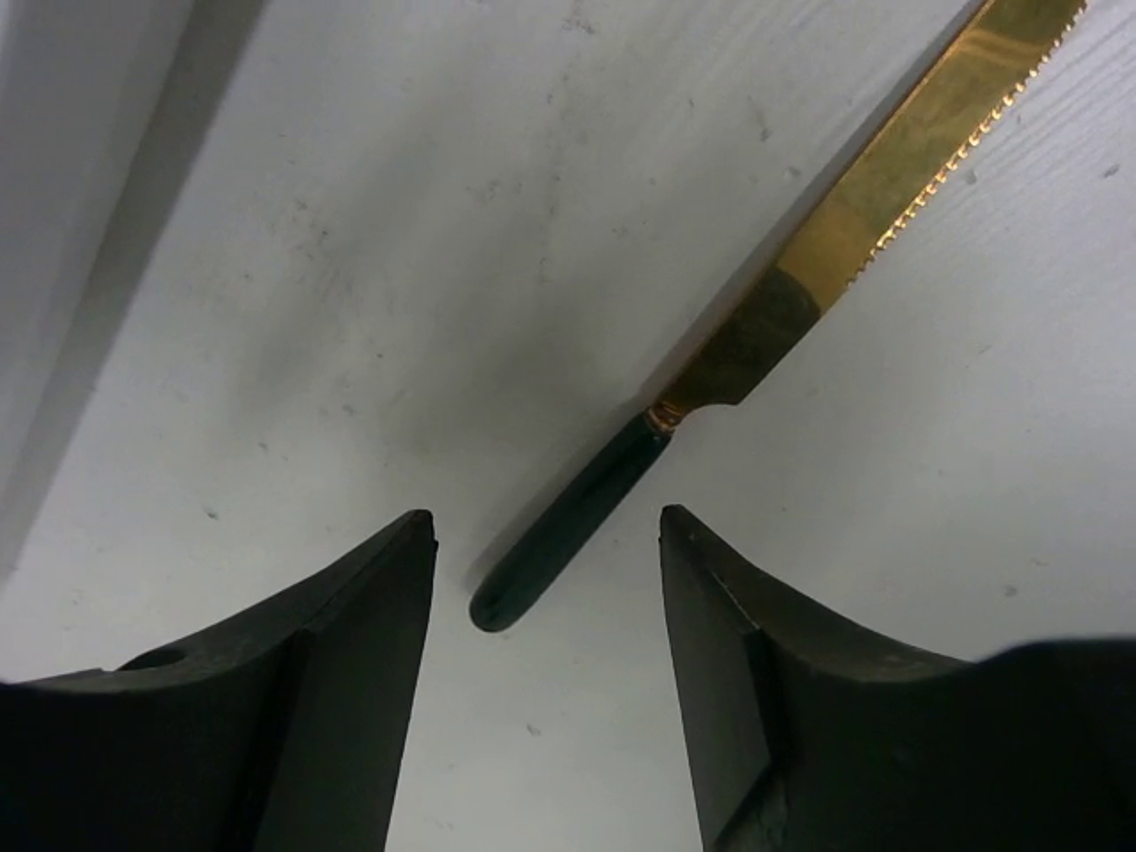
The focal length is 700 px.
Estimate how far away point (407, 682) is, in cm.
12.1
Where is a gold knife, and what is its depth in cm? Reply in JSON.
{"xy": [1003, 43], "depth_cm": 10.6}
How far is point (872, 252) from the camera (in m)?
0.127
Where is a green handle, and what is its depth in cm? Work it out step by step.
Pixel: (561, 531)
Endpoints: (549, 508), (584, 540)
Apparent size = √((584 − 549)² + (540 − 508)²) = 47 px
Real size ≈ 1.2 cm
Depth = focal length × real size ÷ apparent size = 700 × 1.2 ÷ 47 = 17.9 cm
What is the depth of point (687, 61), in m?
0.113
